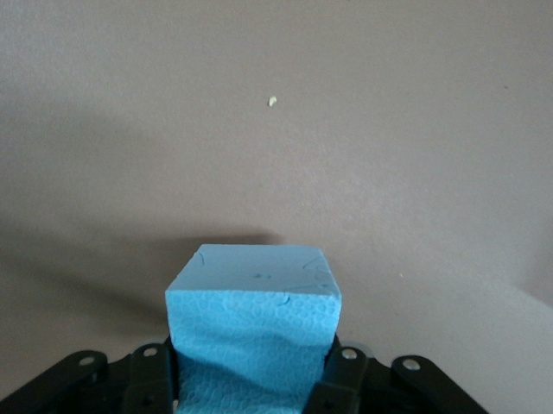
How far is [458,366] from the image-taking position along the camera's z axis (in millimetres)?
242

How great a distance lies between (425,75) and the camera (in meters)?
0.202

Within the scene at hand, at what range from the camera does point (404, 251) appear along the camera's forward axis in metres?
0.215

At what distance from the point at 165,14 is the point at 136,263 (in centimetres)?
12.4

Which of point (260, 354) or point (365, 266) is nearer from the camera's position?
point (260, 354)

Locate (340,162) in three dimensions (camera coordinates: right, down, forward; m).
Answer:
(0.035, -0.028, 0.195)

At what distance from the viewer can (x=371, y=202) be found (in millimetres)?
204

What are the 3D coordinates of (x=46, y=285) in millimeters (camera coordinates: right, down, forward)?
(-114, 36, 162)

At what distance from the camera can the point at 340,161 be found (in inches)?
7.65

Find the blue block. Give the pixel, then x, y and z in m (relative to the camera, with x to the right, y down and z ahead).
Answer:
(253, 310), at (-0.009, 0.035, 0.115)

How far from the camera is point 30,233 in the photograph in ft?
0.517

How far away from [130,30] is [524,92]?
0.804 ft

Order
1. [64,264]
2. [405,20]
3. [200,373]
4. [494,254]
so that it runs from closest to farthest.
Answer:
[200,373], [64,264], [405,20], [494,254]

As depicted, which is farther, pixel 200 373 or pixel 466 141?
pixel 466 141

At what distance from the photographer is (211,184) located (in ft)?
0.579

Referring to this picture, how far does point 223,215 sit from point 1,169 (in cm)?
10.3

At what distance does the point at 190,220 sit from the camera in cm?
17.6

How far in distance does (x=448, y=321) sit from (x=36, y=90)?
0.908 ft
